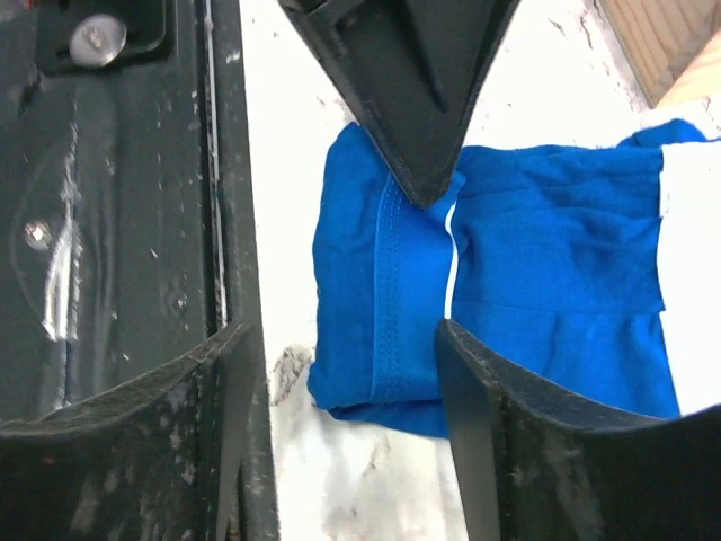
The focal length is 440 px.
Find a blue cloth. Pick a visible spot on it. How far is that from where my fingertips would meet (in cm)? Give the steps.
Where the fingertips would meet: pixel (346, 331), depth ≈ 14.9 cm
Blue cloth: pixel (554, 224), depth ≈ 15.6 cm
Ahead = object depth - fingertip depth = 15.6 - 14.9 = 0.7 cm
Right of the fingertips ≈ 7.3 cm
Down from the fingertips ≈ -3.7 cm
Distance = √(ahead² + right² + down²) = √(0.7² + 7.3² + (-3.7)²) = 8.2 cm
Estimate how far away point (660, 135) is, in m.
0.163
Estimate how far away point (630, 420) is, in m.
0.063
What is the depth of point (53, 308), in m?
0.187
